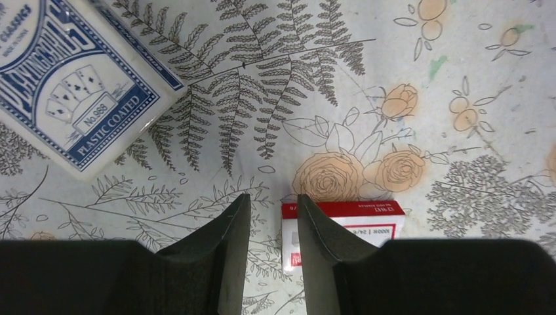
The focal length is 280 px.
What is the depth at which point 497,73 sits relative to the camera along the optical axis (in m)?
0.14

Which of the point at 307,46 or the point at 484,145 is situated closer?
the point at 307,46

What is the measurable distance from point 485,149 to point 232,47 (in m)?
0.15

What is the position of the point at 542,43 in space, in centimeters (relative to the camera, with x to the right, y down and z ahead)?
(12.7, -5.6, 13.5)

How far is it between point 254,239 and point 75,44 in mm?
130

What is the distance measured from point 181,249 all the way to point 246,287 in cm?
12.9

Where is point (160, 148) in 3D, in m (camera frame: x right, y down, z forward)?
(-0.062, -0.006, 0.147)

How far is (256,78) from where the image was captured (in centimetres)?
13.6

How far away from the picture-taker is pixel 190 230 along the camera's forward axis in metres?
0.17

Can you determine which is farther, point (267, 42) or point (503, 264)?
point (267, 42)

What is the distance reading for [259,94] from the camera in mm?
139

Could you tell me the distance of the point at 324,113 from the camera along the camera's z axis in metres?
0.14

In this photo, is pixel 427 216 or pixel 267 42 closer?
pixel 267 42

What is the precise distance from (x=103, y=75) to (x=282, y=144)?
0.09 m

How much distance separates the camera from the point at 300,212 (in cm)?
12.0

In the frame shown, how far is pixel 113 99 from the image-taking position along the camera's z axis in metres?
0.12

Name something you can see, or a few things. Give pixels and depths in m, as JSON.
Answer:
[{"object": "blue playing-card box", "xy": [72, 86], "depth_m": 0.115}, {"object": "red-and-white box", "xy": [368, 220], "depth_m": 0.153}]

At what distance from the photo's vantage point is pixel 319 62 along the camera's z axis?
134 millimetres
